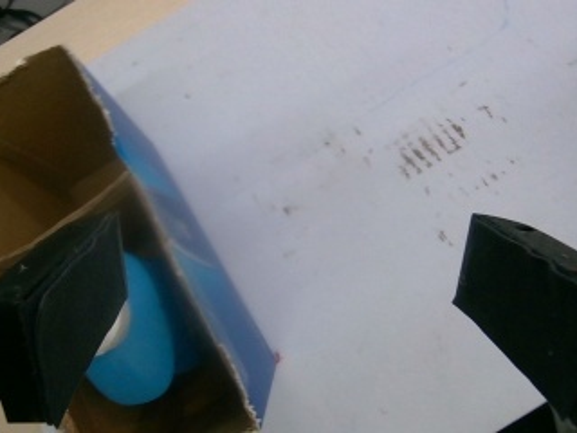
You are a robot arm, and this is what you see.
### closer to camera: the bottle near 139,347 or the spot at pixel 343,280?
the bottle near 139,347

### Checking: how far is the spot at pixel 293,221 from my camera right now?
approx. 373 millimeters

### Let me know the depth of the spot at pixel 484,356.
approx. 358 millimeters

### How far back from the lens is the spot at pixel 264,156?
approx. 382 millimeters

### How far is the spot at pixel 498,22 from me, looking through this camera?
approx. 405 millimeters

